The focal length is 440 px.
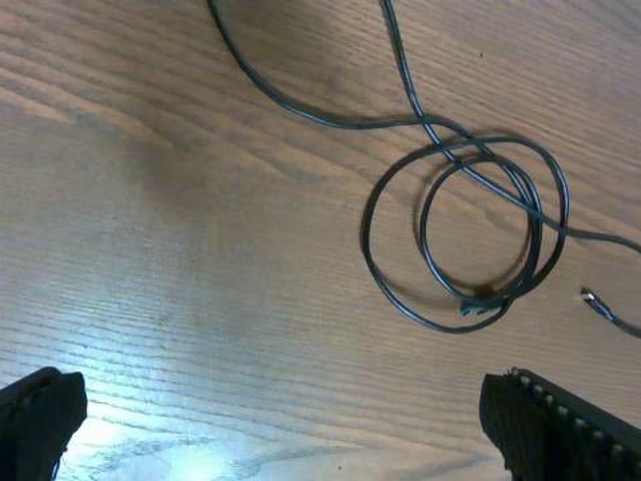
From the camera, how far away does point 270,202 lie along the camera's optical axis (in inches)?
11.48

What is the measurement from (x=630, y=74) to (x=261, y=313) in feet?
1.260

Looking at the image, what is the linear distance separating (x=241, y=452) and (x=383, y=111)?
0.847ft

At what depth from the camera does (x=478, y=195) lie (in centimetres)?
34.8

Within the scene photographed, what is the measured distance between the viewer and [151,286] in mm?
266

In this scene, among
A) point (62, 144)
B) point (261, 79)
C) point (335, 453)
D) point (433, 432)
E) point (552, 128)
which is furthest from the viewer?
point (552, 128)

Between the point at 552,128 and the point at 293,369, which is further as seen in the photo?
the point at 552,128

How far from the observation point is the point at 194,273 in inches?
10.84

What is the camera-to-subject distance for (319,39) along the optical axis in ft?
0.992

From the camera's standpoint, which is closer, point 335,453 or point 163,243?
point 163,243

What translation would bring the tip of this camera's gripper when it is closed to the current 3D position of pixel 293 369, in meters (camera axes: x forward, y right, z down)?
(0.204, -0.011, 0.055)

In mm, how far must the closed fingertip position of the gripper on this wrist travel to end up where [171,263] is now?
197

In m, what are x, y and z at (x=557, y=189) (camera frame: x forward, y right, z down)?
(0.374, 0.195, -0.043)

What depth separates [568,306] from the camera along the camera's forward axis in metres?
0.380

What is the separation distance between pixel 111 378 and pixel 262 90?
0.209 metres

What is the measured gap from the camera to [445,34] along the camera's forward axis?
1.104ft

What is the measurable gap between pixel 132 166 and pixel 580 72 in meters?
0.368

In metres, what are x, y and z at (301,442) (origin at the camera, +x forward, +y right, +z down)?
(0.302, -0.014, 0.141)

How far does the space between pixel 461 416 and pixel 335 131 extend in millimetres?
238

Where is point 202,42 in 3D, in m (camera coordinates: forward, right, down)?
(0.275, -0.077, -0.129)

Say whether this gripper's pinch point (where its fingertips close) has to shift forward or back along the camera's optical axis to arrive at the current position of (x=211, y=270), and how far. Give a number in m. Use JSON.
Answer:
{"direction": "forward", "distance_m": 0.184}

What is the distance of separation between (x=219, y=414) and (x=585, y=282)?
32.0 cm

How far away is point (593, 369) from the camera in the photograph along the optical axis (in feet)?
1.282

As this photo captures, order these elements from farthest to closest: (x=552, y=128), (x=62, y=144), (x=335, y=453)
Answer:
(x=552, y=128)
(x=335, y=453)
(x=62, y=144)

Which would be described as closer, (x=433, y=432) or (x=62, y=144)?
(x=62, y=144)

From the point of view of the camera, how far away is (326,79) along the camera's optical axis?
0.304 m

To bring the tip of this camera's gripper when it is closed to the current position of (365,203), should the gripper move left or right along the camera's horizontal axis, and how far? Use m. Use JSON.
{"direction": "right", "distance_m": 0.040}
